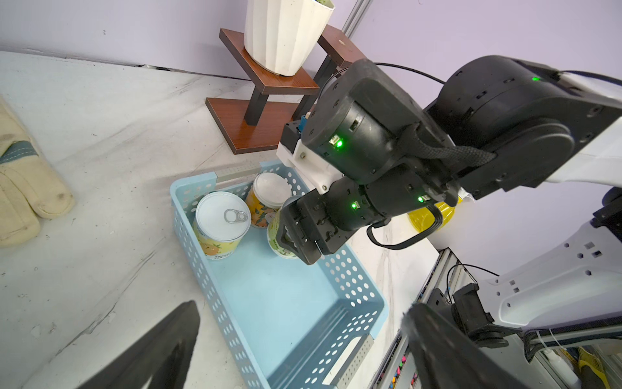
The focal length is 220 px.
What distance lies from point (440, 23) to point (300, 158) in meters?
0.636

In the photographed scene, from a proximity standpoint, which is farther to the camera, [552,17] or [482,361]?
[552,17]

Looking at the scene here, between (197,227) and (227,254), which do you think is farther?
(227,254)

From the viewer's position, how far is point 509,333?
356 millimetres

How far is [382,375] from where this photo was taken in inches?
14.38

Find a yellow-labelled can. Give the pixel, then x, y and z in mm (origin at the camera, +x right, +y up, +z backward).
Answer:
[222,218], at (-116, -35, -304)

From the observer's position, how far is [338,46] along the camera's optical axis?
461mm

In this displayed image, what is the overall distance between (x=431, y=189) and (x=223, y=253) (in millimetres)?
278

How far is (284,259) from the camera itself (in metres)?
0.386

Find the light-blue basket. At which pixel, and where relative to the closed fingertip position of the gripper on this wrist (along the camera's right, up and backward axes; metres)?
(279, 296), offset (-0.043, -0.105, -0.251)

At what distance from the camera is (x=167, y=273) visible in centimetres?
29.0

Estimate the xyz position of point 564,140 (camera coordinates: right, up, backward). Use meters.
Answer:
(0.142, 0.026, -0.119)

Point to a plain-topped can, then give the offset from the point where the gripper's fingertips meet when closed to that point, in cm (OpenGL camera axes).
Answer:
[270, 190], offset (-5.7, 5.2, -26.1)

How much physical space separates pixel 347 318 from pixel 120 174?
1.378 feet

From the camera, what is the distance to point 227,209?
12.45 inches

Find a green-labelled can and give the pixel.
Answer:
(273, 231)

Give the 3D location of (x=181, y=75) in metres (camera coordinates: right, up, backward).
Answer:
(-0.296, 0.259, -0.520)

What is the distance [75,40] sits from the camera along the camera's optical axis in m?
0.382

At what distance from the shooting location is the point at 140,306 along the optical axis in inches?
10.18

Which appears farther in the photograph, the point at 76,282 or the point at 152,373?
the point at 76,282

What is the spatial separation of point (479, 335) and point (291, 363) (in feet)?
1.072
